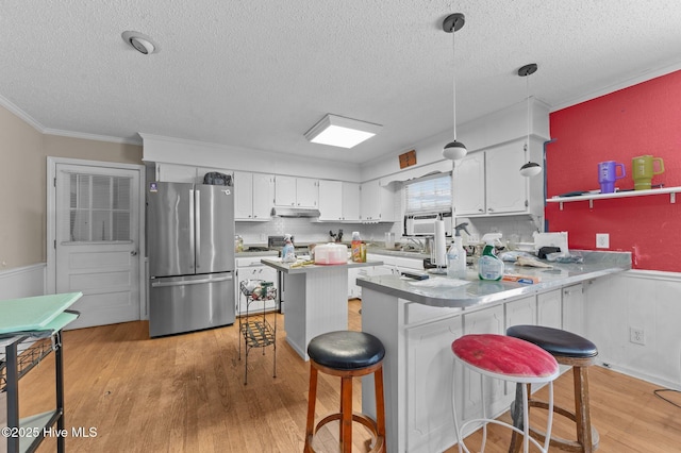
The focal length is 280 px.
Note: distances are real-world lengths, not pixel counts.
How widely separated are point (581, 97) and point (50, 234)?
238 inches

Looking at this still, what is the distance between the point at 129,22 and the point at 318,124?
1.88 m

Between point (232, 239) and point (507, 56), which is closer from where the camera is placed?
point (507, 56)

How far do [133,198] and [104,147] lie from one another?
74 cm

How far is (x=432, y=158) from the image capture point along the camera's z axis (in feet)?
12.7

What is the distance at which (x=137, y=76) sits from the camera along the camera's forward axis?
2.29 m

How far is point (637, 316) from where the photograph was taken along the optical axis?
232cm

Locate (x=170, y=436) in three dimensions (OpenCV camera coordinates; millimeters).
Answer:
(-1006, 1246, 1675)

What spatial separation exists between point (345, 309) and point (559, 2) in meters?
2.65

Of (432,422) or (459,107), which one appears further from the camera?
(459,107)

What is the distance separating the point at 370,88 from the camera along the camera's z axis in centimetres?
252

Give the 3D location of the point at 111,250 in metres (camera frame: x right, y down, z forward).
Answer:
(-3.10, 0.32, 3.82)

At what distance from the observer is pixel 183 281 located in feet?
11.1

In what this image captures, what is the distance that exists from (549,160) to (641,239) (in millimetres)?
1046

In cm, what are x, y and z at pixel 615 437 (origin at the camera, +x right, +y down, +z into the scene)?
(161, 124, 166)

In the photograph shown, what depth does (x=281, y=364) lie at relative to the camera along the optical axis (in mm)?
2557

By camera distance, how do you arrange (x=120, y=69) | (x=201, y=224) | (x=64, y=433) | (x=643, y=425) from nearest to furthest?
(x=64, y=433), (x=643, y=425), (x=120, y=69), (x=201, y=224)

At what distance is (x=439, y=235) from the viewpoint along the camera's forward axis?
69.6 inches

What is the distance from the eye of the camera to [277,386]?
221 cm

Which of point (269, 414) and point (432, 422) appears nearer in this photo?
point (432, 422)

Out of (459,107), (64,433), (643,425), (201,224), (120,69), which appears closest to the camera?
(64,433)

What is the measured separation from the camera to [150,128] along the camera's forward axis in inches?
135

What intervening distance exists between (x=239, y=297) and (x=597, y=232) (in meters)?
4.12
